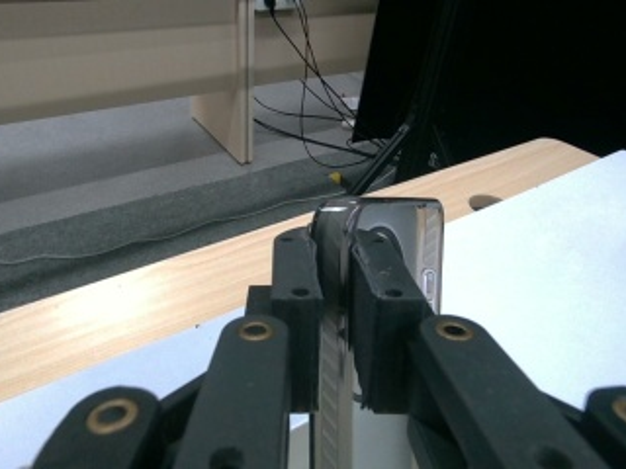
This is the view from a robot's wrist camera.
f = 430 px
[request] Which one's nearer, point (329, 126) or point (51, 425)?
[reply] Looks like point (51, 425).
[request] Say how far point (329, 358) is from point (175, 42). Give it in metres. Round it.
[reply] About 1.5 meters.
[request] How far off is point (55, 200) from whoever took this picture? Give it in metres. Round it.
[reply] Roughly 1.5 meters from the viewpoint.
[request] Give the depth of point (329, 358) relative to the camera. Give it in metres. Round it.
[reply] About 0.1 meters from the camera.
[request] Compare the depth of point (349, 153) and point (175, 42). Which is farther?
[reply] Point (349, 153), it's more distant.
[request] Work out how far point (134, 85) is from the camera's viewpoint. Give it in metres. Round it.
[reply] Looks like 1.4 meters.
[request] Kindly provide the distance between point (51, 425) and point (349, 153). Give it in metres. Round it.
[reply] Approximately 1.8 meters.
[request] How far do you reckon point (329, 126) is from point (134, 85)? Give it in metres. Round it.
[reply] It comes to 1.0 meters.
